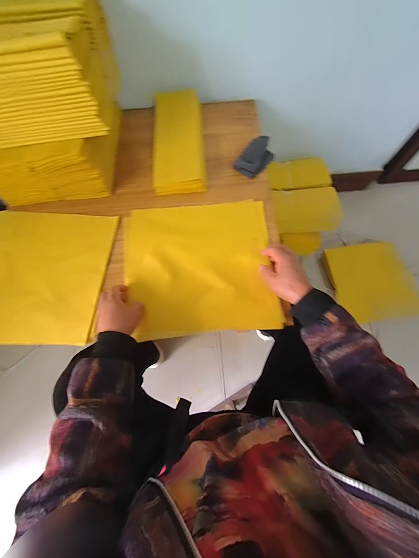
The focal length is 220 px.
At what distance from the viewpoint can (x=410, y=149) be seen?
898 mm

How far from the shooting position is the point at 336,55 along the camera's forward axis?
902mm

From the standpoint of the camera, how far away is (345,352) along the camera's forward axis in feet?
1.05

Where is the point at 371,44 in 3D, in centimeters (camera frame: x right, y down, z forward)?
(58.9, -85.7, 79.2)

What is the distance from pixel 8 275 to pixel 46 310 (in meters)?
0.13

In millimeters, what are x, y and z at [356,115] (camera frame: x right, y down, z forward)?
(631, -701, 930)

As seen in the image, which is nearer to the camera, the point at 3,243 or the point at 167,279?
the point at 167,279

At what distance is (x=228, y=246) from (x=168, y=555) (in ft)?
1.39

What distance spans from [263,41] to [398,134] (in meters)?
0.81

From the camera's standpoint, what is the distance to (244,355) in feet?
2.74

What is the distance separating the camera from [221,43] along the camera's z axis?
3.850 feet

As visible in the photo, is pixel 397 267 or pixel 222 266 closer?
pixel 222 266

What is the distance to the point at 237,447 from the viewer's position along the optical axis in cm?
28.9

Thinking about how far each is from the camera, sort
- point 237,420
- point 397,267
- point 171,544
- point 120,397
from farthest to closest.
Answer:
point 397,267 → point 237,420 → point 120,397 → point 171,544

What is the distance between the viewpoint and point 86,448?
0.26 metres

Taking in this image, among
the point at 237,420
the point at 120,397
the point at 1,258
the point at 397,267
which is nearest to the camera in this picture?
the point at 120,397

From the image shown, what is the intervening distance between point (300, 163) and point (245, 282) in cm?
60.1

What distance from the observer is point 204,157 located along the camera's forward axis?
1.872 ft

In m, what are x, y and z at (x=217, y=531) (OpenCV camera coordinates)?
(0.007, 0.208, 0.179)

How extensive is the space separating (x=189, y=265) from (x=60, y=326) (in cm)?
28.8

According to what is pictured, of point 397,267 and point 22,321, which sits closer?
point 22,321

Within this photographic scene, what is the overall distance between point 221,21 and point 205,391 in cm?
176.0

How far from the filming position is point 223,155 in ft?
1.91
